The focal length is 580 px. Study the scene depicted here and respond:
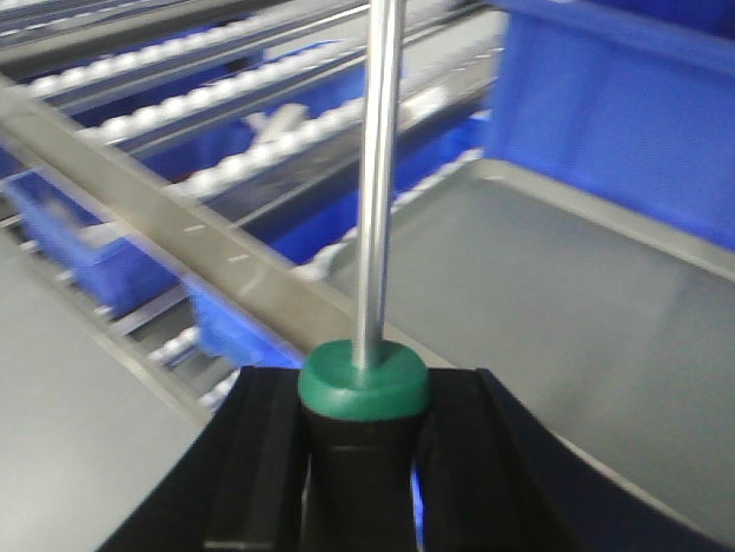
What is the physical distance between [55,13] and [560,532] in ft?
3.19

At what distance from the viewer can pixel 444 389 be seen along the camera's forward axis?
0.11 meters

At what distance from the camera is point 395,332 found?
390 mm

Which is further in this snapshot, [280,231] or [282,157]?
[282,157]

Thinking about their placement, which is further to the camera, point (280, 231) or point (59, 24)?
point (59, 24)

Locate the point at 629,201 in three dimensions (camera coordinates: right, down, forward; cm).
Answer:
(22.1, -6.3, 49.5)

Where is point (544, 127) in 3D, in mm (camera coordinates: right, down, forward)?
(156, -130, 512)

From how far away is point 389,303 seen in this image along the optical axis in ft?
1.46

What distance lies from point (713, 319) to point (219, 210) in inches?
15.64

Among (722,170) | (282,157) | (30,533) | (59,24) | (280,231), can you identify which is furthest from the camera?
(30,533)

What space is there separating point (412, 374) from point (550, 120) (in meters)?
0.45

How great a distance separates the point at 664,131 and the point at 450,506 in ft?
1.47

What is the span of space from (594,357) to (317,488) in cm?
34.5

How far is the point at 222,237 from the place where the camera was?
17.51 inches

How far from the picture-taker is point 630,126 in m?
0.46

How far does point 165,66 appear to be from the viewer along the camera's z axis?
2.389 ft

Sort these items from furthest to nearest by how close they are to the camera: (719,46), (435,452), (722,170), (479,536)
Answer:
(722,170) → (719,46) → (435,452) → (479,536)

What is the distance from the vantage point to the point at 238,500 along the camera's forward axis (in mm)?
79

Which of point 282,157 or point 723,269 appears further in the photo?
point 282,157

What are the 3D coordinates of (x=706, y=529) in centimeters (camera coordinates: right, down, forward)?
(18.5, 13.8, 32.5)

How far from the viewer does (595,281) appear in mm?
469

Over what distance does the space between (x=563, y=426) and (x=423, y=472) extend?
292mm

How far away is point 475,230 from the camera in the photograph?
20.33 inches
